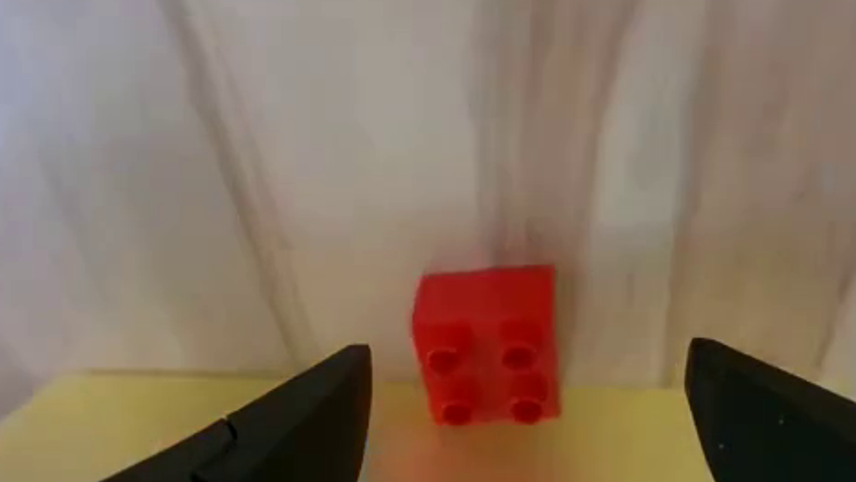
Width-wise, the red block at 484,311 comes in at 2.9 centimeters.
